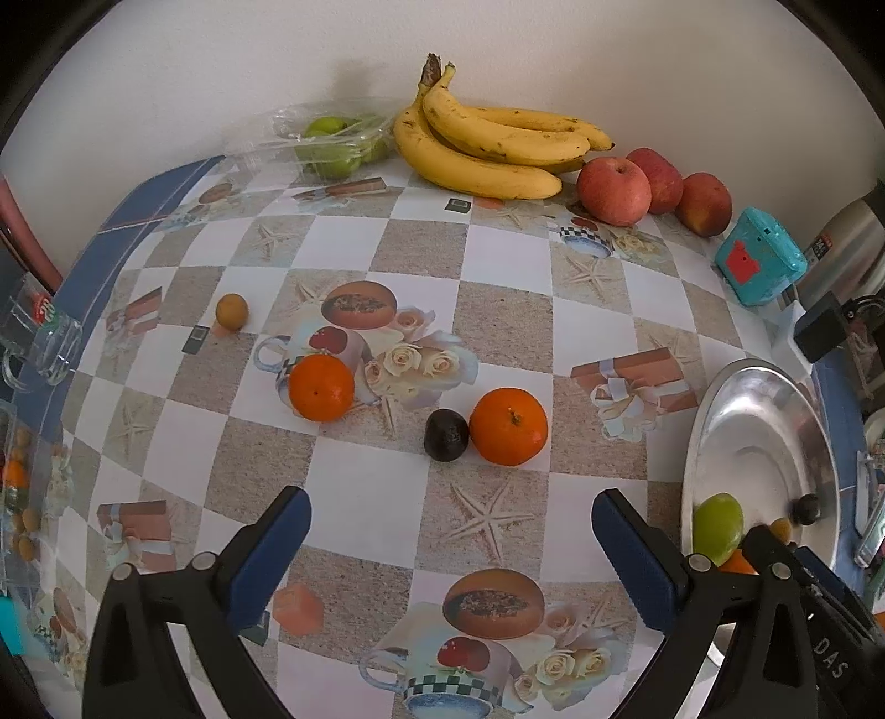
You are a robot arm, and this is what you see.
Q: Which of the two, the orange @ (508, 423) or the dark fruit @ (447, 433), is physically smaller?
A: dark fruit
Q: Hey, the place where the orange @ (508, 423) is: how would the dark fruit @ (447, 433) have to move to get there, in the camera's left/right, up/down and forward/back? Measure in cm. Count right and up and forward as positive.
A: (+2.9, +0.6, -0.8)
